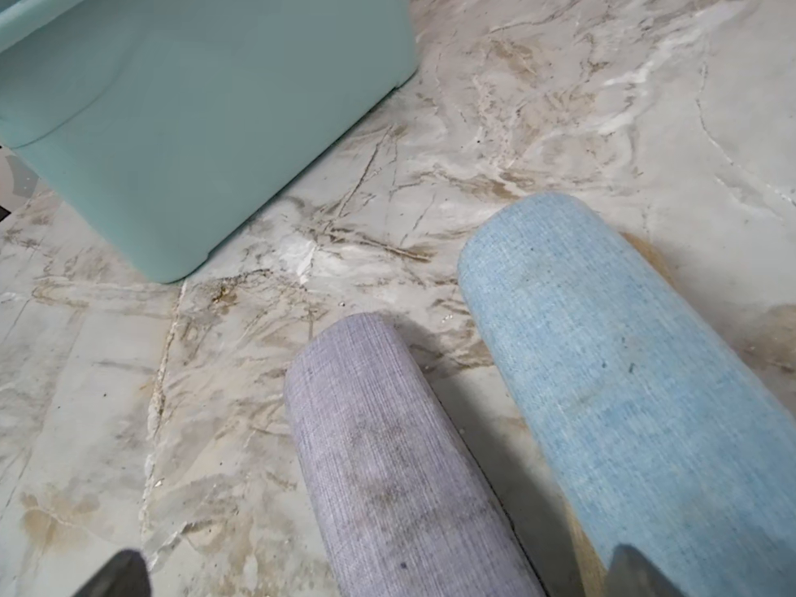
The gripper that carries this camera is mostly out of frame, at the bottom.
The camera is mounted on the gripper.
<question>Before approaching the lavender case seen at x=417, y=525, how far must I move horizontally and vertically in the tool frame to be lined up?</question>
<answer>It's 13 millimeters to the right and 65 millimeters down.</answer>
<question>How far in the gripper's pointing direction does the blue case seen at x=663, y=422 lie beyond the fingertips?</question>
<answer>The blue case seen at x=663, y=422 is 52 millimeters ahead.</answer>
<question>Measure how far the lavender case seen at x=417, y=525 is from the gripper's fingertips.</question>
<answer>92 millimeters in a straight line.</answer>
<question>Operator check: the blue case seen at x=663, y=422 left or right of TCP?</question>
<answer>I'm going with right.</answer>
